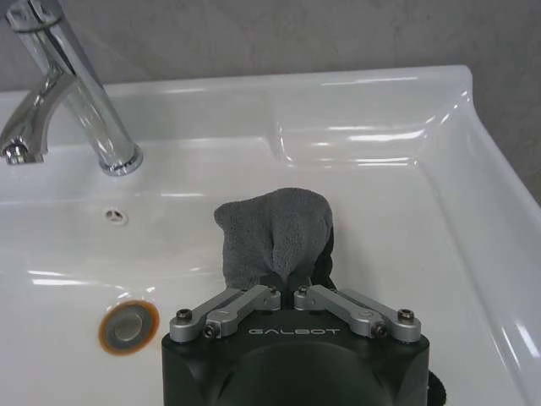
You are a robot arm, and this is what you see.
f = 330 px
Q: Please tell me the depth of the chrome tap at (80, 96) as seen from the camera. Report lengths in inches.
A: 12.3
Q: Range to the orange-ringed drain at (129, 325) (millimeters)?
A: 400
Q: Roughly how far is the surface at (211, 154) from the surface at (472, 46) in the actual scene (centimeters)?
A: 31.9
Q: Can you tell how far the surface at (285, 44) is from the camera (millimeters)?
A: 359
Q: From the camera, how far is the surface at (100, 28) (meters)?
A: 0.347
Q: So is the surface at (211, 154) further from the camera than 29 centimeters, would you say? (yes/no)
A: yes
